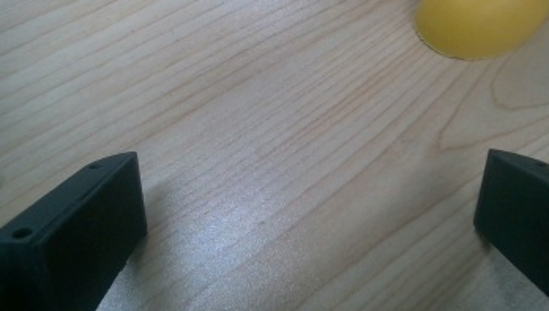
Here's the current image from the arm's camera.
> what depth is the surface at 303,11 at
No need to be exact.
0.13m
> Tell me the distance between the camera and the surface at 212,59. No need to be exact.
0.12m
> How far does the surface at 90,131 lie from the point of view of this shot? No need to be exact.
0.11m
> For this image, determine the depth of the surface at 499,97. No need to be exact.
0.12m
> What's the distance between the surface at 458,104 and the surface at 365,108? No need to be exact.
0.03m
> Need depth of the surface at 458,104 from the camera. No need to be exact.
0.11m
